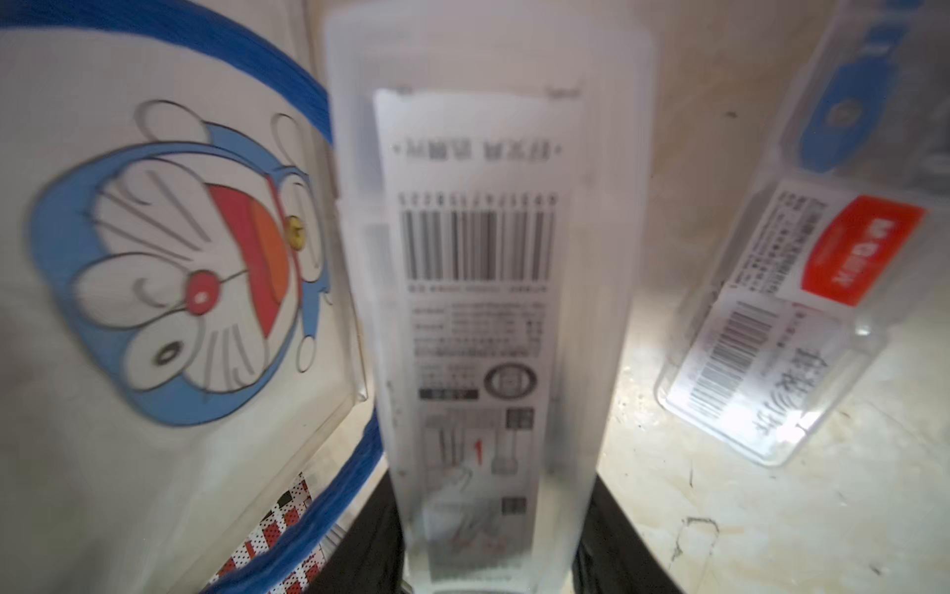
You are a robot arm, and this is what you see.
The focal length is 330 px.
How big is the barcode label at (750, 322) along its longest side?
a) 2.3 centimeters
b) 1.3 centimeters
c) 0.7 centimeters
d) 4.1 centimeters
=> d
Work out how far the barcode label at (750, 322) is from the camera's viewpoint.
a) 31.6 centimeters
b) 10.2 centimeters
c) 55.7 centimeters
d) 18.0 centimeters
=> b
